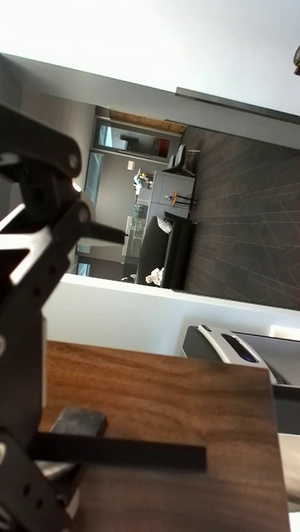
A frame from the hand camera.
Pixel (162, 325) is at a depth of 3 feet.
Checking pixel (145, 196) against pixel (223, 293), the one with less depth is pixel (223, 293).
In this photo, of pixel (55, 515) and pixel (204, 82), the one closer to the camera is pixel (55, 515).
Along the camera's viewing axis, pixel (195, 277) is 16 feet out.
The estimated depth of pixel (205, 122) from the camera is 8 feet.
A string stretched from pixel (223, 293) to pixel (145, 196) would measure 12 feet.
